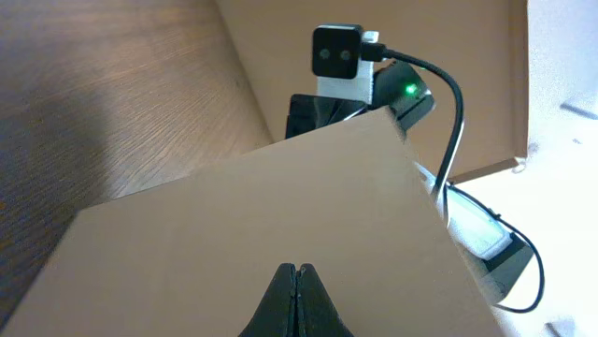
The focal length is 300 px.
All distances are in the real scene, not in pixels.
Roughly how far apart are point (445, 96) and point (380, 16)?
0.298 meters

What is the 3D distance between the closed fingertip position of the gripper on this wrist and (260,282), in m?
0.039

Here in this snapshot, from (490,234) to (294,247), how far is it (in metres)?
0.403

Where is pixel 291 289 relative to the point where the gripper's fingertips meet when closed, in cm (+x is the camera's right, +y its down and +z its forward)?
(-0.1, -0.4, -2.0)

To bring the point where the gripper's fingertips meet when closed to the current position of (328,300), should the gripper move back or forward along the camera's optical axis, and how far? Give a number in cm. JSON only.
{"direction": "back", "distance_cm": 2.7}

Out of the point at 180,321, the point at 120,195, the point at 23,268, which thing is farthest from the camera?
the point at 120,195

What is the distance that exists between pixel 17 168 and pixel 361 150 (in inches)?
8.65

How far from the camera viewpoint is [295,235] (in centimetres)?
13.9

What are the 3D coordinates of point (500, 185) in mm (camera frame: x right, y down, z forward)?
(1424, 118, 2139)

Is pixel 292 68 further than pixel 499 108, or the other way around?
pixel 499 108

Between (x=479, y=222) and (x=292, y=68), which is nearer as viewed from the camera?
(x=479, y=222)

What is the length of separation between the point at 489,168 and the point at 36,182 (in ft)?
4.035

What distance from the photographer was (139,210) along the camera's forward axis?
205 mm

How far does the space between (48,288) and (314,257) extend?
0.170 meters

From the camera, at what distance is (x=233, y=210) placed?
16.7cm

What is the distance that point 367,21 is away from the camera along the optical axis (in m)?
0.845

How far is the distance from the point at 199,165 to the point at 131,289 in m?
0.298

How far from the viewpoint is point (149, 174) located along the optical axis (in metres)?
0.324

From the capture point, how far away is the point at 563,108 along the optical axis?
1.880m

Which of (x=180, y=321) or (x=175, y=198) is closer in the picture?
(x=180, y=321)

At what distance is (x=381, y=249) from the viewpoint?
0.388 ft

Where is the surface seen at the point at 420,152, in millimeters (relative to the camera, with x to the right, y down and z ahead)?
(389, -55, 976)

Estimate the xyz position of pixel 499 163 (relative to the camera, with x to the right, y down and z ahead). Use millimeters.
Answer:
(723, -21, 1092)

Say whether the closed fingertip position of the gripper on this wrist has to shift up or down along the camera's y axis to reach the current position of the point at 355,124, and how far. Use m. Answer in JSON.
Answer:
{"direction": "up", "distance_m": 0.060}

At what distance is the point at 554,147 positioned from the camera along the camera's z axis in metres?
2.003

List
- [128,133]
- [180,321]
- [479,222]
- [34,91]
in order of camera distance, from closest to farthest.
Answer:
1. [180,321]
2. [34,91]
3. [128,133]
4. [479,222]

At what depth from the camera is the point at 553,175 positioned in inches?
82.42
